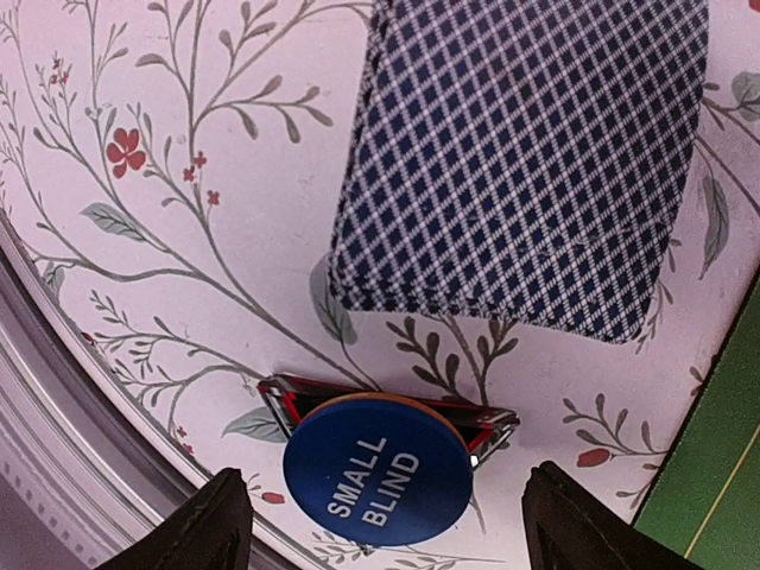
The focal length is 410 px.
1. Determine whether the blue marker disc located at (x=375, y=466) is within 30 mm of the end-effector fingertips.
yep
